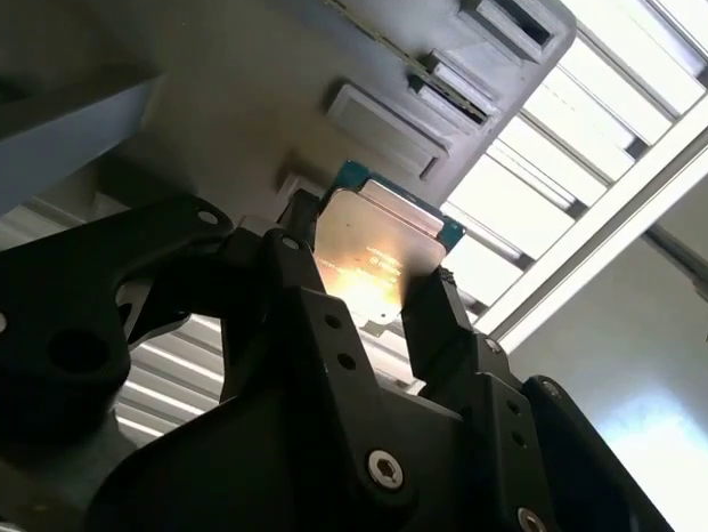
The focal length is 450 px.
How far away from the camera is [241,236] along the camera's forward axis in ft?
0.380

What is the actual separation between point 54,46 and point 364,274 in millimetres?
172

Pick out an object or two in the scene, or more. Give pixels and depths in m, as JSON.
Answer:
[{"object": "cpu", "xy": [384, 250], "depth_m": 0.138}]

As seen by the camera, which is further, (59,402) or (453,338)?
(453,338)

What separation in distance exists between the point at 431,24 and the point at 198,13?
97mm

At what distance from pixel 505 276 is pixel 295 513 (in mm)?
227

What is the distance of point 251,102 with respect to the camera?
8.07 inches

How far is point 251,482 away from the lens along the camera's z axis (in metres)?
0.062

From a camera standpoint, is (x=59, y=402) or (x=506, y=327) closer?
(x=59, y=402)

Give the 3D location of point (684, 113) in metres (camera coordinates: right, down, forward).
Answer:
(0.161, -0.074, 0.217)

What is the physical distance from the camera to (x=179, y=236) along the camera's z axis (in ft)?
0.312

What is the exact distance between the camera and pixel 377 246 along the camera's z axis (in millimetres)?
137

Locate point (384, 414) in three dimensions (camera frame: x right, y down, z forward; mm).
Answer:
(5, 24, 72)

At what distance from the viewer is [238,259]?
0.109m

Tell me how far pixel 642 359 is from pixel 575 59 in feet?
1.314

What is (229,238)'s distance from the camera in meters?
0.113

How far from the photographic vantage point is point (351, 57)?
7.70 inches

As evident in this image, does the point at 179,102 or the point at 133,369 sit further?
the point at 133,369
